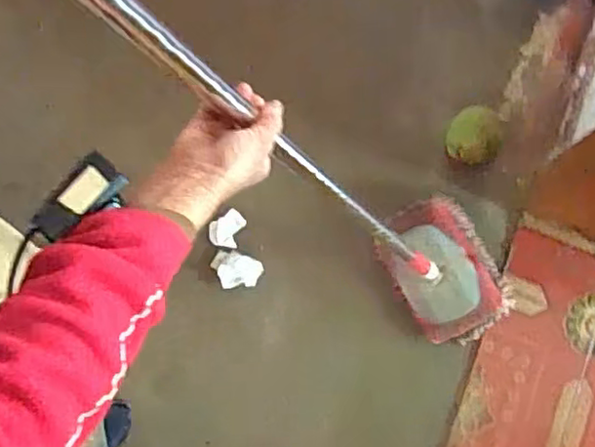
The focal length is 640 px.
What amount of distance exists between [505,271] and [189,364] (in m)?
0.68

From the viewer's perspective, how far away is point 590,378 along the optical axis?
129.6 centimetres

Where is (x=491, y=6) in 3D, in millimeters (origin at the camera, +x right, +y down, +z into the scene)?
(458, -513, 1511)

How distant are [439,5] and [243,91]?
3.893 ft

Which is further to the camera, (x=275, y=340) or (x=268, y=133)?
(x=275, y=340)

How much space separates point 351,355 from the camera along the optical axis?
1.30 meters

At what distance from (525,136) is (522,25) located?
28.0 centimetres

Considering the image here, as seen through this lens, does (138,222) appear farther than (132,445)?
No

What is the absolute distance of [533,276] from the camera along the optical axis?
132.4cm

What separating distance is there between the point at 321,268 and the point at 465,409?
395mm

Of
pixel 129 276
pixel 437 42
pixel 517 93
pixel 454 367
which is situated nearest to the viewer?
pixel 129 276

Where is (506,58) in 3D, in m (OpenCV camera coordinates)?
(0.478, -0.378, 1.460)

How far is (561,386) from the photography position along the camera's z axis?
129.3 centimetres

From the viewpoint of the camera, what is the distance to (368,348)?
1.30 m

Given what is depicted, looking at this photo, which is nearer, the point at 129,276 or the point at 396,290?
the point at 129,276

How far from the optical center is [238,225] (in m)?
1.32

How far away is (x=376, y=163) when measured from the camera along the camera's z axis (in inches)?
56.72

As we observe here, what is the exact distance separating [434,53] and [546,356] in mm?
743

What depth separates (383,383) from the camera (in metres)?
1.28

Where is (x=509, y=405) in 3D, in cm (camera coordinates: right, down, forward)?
(42.2, 36.2, 127.2)

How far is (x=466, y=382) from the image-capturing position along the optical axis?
49.88 inches

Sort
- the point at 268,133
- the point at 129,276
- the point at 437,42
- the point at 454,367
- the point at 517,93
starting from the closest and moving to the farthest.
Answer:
the point at 129,276 < the point at 268,133 < the point at 454,367 < the point at 517,93 < the point at 437,42

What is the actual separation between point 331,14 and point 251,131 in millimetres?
1263
